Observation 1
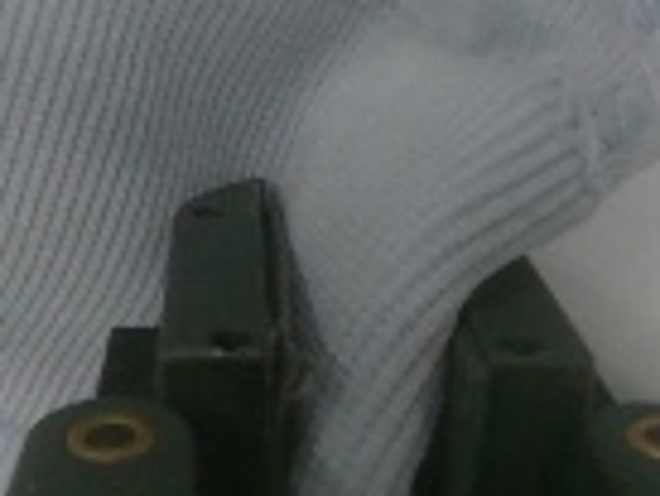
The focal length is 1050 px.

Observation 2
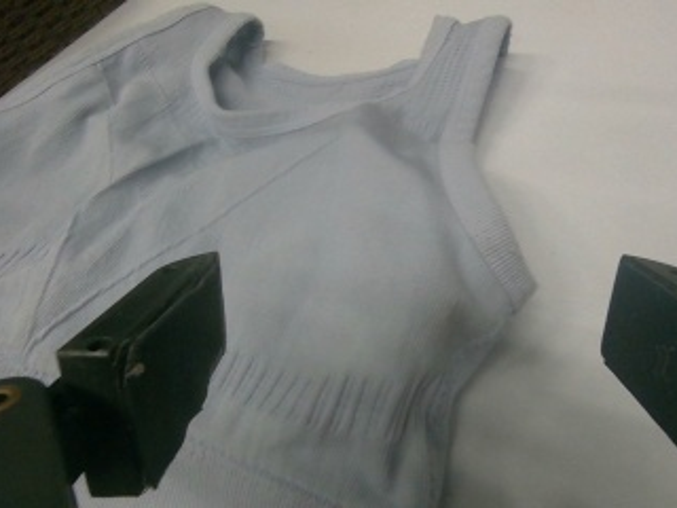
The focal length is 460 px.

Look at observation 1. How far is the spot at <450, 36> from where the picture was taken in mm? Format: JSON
{"answer_mm": 97}
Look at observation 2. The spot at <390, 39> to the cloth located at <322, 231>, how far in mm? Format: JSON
{"answer_mm": 178}
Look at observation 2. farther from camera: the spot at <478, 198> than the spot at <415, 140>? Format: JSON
{"answer": false}
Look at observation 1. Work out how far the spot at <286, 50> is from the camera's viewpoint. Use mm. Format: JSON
{"answer_mm": 101}
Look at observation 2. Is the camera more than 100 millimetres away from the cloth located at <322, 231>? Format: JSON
{"answer": true}
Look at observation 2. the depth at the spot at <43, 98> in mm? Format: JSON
{"answer_mm": 277}
